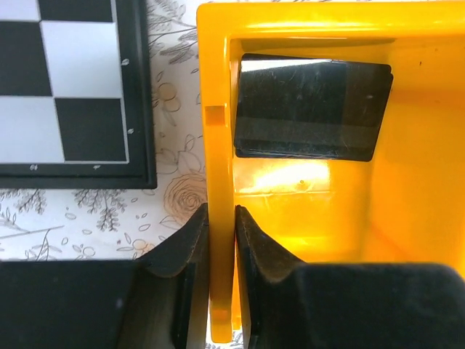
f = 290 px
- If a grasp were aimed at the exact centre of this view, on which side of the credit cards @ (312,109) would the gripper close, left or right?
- left
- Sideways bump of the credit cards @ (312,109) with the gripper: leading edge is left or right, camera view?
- right
